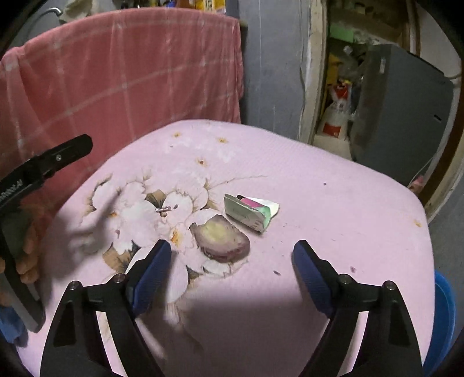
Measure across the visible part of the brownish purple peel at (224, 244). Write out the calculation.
Real size ≈ 3.8 cm
Edge pixels: (201, 224), (241, 258)
Size in pixels = √((241 - 201)² + (258 - 224)²) = 52 px
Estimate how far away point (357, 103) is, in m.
1.02
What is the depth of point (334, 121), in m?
1.18
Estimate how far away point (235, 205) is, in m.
0.13
